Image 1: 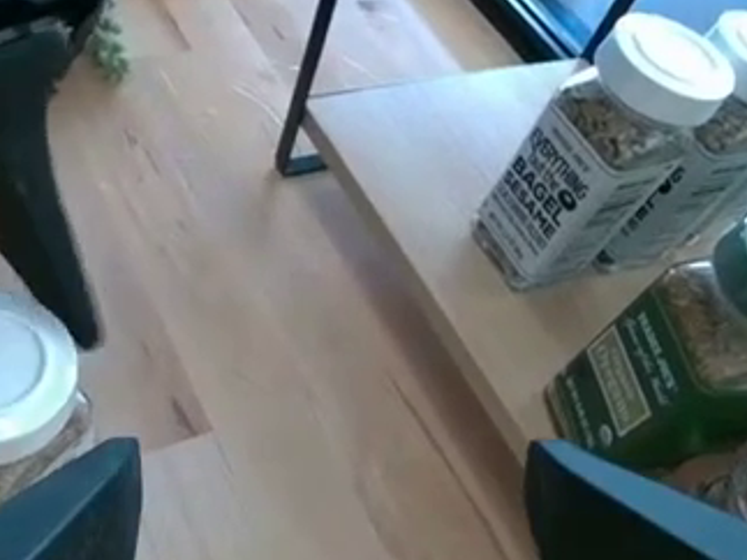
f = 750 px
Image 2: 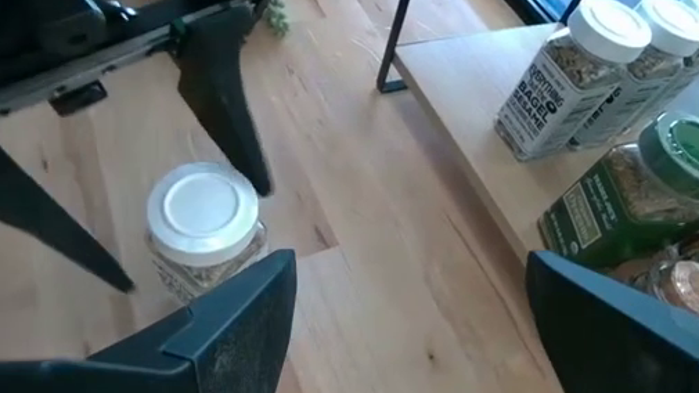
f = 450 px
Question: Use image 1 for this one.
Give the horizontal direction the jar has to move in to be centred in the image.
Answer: Left

